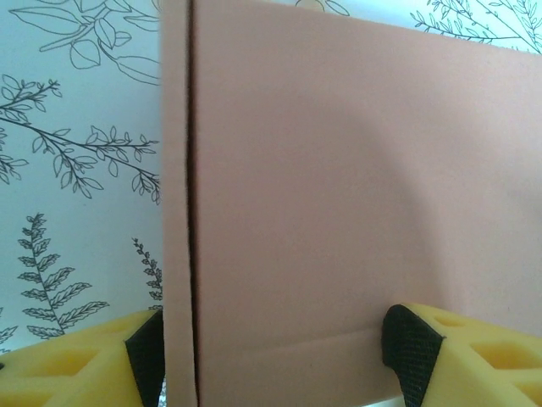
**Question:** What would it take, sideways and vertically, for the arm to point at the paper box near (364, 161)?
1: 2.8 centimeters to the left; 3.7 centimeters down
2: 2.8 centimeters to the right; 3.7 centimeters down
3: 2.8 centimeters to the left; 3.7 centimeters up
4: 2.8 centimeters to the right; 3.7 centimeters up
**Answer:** 4

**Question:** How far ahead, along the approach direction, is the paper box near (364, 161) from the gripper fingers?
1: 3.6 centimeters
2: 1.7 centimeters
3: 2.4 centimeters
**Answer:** 1

